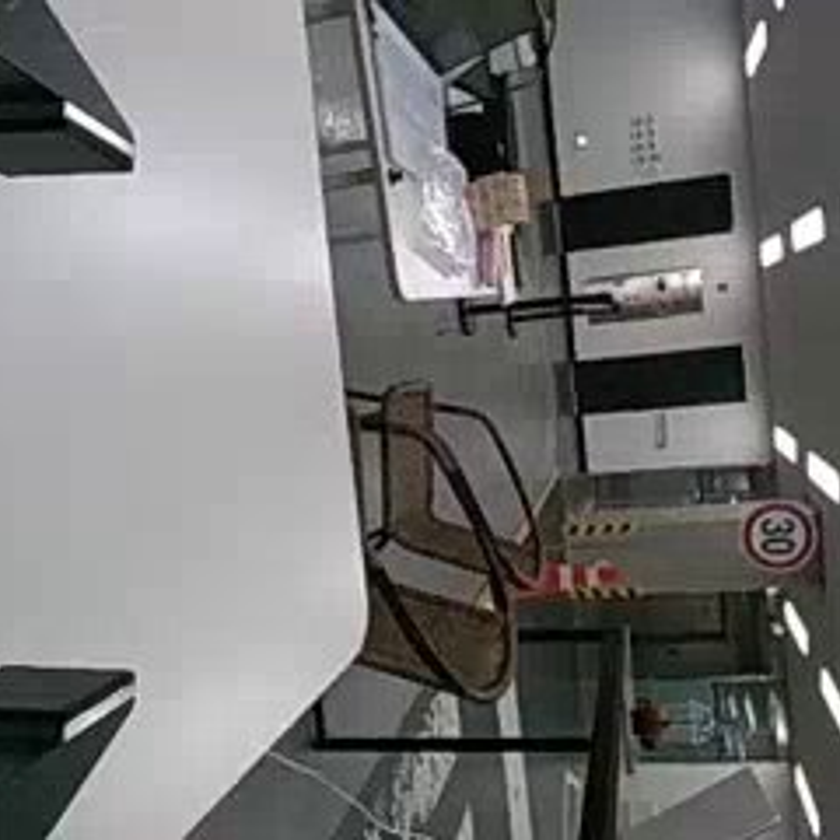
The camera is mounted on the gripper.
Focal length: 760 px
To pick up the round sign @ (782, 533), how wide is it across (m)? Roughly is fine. About 0.47 m, judging by the image.
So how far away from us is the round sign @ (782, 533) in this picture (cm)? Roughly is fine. Depth: 464 cm.
